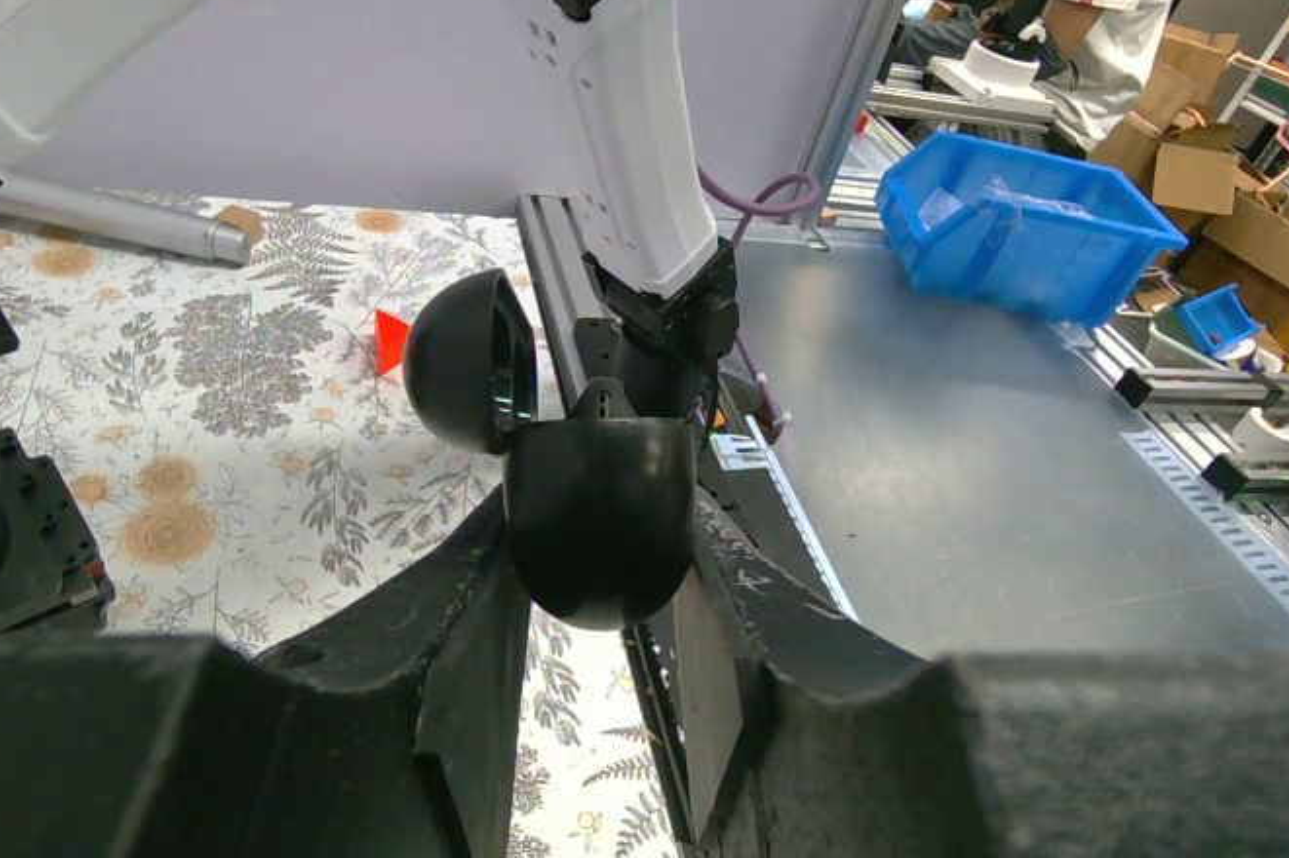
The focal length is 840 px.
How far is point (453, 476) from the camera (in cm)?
51.6
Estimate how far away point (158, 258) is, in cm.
62.5
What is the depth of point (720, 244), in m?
0.474
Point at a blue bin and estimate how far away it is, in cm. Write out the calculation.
Location: (1030, 234)
Endpoints: (879, 198), (1152, 260)
Span in the image = √((1152 - 879)² + (260 - 198)²) = 280 px
Physical span ≈ 25.9 cm
Distance = focal length · physical span / span in the image = 840 · 25.9 / 280 = 77.7 cm
